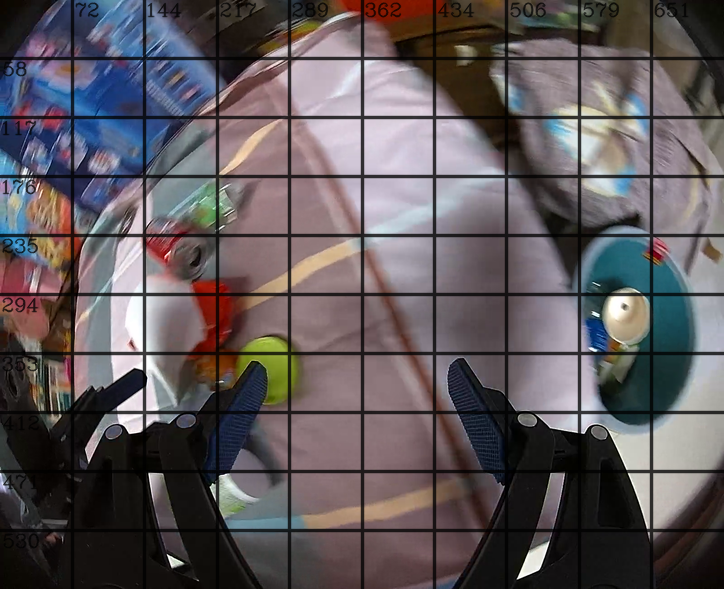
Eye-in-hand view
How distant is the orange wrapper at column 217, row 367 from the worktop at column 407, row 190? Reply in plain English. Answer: Straight-line distance, the worktop at column 407, row 190 to the orange wrapper at column 217, row 367: 0.225 metres.
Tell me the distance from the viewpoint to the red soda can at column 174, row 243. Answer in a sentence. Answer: The red soda can at column 174, row 243 has a depth from the camera of 0.238 metres.
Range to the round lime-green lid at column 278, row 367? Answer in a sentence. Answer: From the viewpoint of this photo, the round lime-green lid at column 278, row 367 is 0.211 metres away.
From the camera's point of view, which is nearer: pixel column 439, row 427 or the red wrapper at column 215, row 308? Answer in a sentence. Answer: Of pixel column 439, row 427 and the red wrapper at column 215, row 308, the lower depth value goes to pixel column 439, row 427.
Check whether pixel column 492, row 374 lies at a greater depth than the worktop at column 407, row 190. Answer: No.
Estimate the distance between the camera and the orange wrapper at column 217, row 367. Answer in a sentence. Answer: In camera coordinates, the orange wrapper at column 217, row 367 has a depth of 0.216 metres.
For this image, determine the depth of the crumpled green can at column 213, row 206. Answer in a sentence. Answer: Measured from the camera, the crumpled green can at column 213, row 206 is 0.265 metres away.
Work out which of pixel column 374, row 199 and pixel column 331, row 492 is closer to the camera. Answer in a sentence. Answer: Of pixel column 374, row 199 and pixel column 331, row 492, the lower depth value goes to pixel column 331, row 492.
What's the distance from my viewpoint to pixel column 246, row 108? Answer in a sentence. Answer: Measured from the camera, pixel column 246, row 108 is 0.335 metres away.
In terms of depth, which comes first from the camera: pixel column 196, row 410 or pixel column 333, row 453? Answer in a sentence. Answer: In the comparison between pixel column 196, row 410 and pixel column 333, row 453, the closer to the camera is pixel column 333, row 453.
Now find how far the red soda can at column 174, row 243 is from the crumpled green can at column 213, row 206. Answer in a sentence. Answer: Between the crumpled green can at column 213, row 206 and the red soda can at column 174, row 243, the distance is 0.059 metres.
